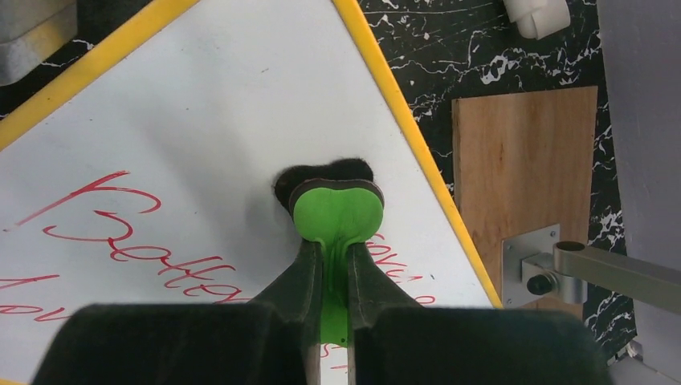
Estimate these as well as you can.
Input: Give the depth of the spot at [94, 293] relative to the camera. (Unit: inches) Digits only.
Output: 6.5
Input: Give the depth of the spot at [441, 92] relative to the camera. (Unit: inches) Digits only.
Output: 14.5
Input: Give the depth of the spot at [1, 209] relative to the camera. (Unit: inches) Digits only.
Output: 4.9
Input: Give the depth of the spot at [185, 115] relative to the camera. (Unit: inches) Digits only.
Output: 4.4
Input: Give the depth of the spot at [198, 151] relative to the camera. (Unit: inches) Digits only.
Output: 4.8
Input: Give the depth of the spot at [457, 164] relative to the camera. (Unit: inches) Digits only.
Output: 15.1
Input: Depth reading at the spot at [642, 111], in inches? Digits only.
Output: 17.6
Input: What's the straight distance from the spot at [441, 92] over to the spot at [185, 115], in inches? Digits only.
Output: 12.2
